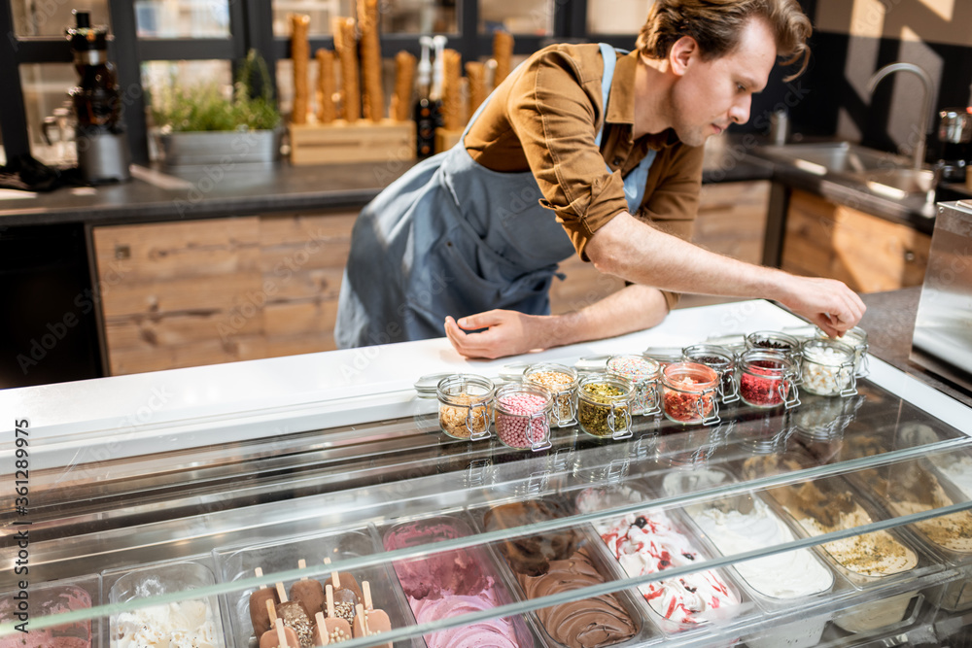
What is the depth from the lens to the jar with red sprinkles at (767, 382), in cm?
123.0
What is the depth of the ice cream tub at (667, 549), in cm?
107.3
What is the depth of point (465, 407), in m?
1.121
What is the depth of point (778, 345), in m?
1.355
